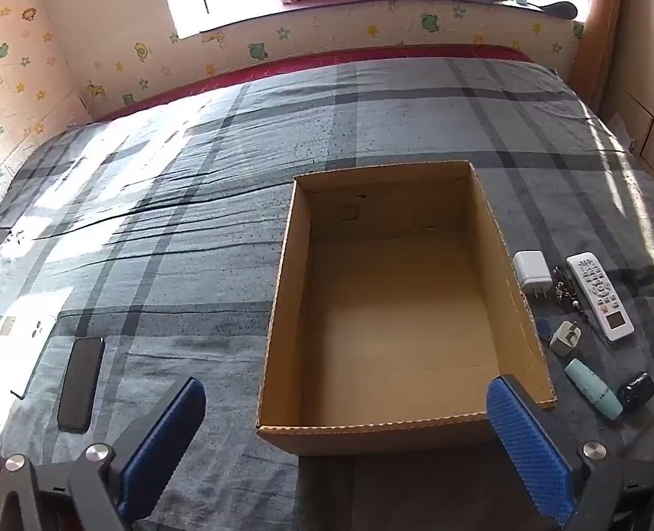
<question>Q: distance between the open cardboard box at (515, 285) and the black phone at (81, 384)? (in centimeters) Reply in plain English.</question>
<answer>Taking depth into account, the open cardboard box at (515, 285) and the black phone at (81, 384) are 56.3 cm apart.</answer>
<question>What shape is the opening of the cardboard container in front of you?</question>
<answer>Roughly rectangular</answer>
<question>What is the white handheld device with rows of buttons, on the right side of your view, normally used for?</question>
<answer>It is a remote control, used to operate an appliance from a distance.</answer>
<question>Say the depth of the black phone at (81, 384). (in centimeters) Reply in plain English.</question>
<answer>The black phone at (81, 384) is at a depth of 38.7 cm.</answer>
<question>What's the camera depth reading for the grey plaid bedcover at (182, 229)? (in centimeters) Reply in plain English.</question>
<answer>The grey plaid bedcover at (182, 229) has a depth from the camera of 57.4 cm.</answer>
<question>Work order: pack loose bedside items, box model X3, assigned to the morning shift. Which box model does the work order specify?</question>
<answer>Model X3</answer>
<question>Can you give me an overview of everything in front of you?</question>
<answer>An empty, open cardboard box sits on a grey plaid cover spread over a bed, with two blue-padded gripper fingers at the bottom of the view. To the right of the box are a white remote, white plug-in adapters, a dark cord, a teal bottle-like item and a small black object, while a black phone lies to the left. Behind the bed is a pale wall with small, colourful cartoon-like patterns, and sunlight falls across the cover.</answer>
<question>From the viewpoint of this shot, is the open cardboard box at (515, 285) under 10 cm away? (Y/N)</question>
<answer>N</answer>
